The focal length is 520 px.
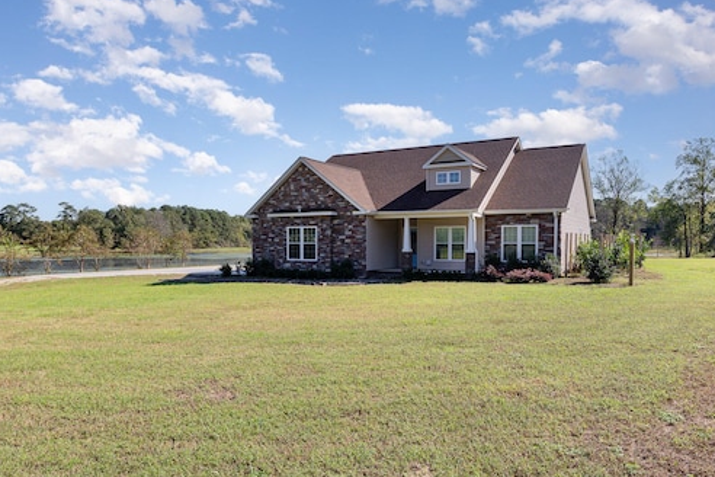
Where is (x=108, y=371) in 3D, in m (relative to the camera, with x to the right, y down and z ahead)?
(-3.35, 1.79, 7.17)

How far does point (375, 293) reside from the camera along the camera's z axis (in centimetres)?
1639

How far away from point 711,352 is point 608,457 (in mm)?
4270

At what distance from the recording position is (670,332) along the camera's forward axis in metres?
8.87

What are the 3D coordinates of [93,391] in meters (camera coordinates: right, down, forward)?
(-3.12, 1.82, 6.32)

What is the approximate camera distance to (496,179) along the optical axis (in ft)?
72.6

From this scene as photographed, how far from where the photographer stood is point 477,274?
20.3m

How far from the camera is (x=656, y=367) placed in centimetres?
672

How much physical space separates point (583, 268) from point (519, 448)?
1659 cm

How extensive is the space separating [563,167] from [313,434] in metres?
20.1

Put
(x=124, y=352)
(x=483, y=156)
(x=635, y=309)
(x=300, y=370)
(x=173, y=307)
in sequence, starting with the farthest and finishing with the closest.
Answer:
(x=483, y=156) → (x=173, y=307) → (x=635, y=309) → (x=124, y=352) → (x=300, y=370)

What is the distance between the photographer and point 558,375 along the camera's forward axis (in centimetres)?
646

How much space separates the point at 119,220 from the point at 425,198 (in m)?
59.2

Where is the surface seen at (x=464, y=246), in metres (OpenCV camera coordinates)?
(4.54, 0.34, 22.06)

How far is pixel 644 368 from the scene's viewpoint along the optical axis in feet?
21.9

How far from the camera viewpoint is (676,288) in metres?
15.7

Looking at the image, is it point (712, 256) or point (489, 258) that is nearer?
point (489, 258)

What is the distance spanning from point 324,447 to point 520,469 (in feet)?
5.49

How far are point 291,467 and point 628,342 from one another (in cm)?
617

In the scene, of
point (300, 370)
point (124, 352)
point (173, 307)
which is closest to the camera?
point (300, 370)

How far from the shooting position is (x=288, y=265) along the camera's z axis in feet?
77.9

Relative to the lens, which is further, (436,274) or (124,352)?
(436,274)
